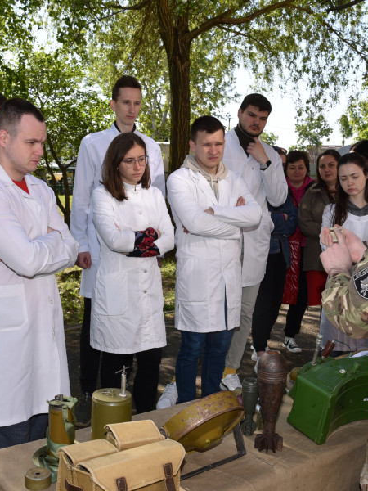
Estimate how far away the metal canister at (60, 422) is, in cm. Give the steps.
Endpoints: (62, 394), (60, 444)
Physical size: about 18.5 cm
Apparent size = sqrt((62 - 60)^2 + (444 - 394)^2) = 50 px
Focal length: about 600 px
Depth = focal length * physical size / apparent size = 600 * 18.5 / 50 = 222.0 cm
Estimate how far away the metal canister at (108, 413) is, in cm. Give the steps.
Endpoints: (103, 388), (103, 438)
Physical size: about 19.3 cm
Apparent size = 438 - 388 = 50 px
Depth = focal length * physical size / apparent size = 600 * 19.3 / 50 = 231.6 cm
